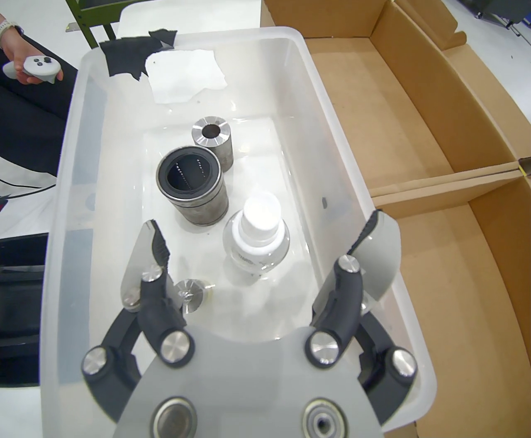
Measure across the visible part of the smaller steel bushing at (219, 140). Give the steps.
Real size ≈ 4.6 cm
Endpoints: (198, 120), (232, 153)
Size in pixels = √((232 - 198)² + (153 - 120)²) = 47 px
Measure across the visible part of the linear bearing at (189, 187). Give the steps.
Real size ≈ 4.6 cm
Endpoints: (162, 194), (223, 179)
Size in pixels = √((223 - 162)² + (194 - 179)²) = 63 px
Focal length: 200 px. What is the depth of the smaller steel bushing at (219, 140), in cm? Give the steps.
Distance from the camera = focal length × real size / size in pixels = 200 × 4.6 / 47 = 19.6 cm
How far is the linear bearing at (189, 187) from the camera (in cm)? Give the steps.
Distance from the camera = focal length × real size / size in pixels = 200 × 4.6 / 63 = 14.6 cm
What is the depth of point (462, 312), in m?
0.189
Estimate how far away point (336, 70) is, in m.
0.297
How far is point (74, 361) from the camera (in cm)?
10.2
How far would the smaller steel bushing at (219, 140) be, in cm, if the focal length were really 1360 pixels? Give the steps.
Distance from the camera = focal length × real size / size in pixels = 1360 × 4.6 / 47 = 133.1 cm
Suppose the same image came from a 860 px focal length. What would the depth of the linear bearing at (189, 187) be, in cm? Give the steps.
Distance from the camera = focal length × real size / size in pixels = 860 × 4.6 / 63 = 62.8 cm
